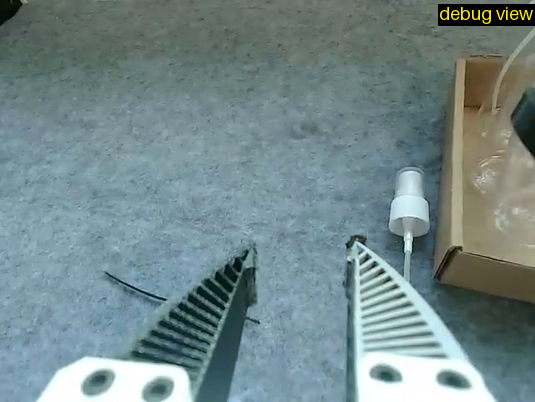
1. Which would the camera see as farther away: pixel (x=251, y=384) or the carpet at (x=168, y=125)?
The carpet at (x=168, y=125)
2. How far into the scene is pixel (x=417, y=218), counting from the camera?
218mm
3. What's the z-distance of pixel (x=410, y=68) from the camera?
320mm
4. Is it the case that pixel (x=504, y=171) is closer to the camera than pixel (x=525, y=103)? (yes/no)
No
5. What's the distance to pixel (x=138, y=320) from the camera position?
228mm
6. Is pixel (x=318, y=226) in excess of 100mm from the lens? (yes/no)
Yes
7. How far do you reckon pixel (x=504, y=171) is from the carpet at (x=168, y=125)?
255mm
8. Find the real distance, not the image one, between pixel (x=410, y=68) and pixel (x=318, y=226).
171mm
